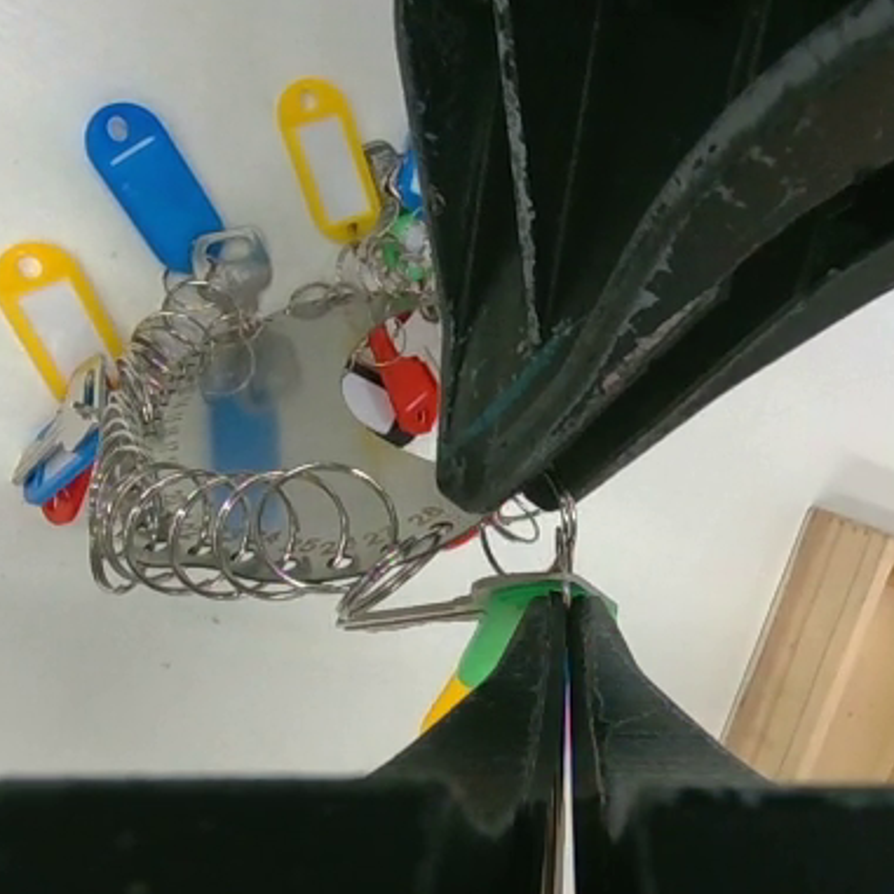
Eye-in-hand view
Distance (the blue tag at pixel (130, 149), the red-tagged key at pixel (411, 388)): 0.102 metres.
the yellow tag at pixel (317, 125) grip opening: 0.022 metres.
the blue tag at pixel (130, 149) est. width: 0.020 metres.
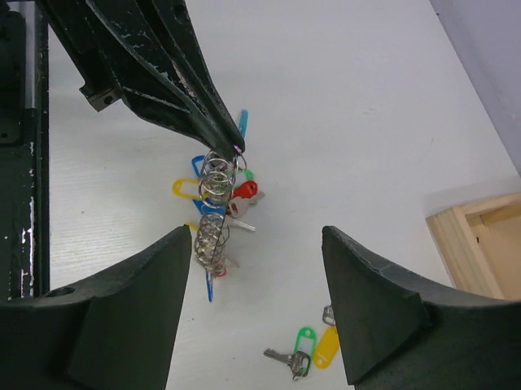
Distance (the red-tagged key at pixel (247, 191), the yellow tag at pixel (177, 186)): 0.085 metres.
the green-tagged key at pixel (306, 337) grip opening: 0.022 metres.
